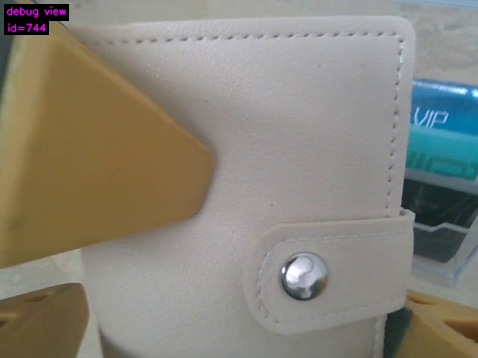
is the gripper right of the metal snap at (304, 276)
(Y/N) N
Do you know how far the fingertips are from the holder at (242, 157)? about 5.0 centimetres
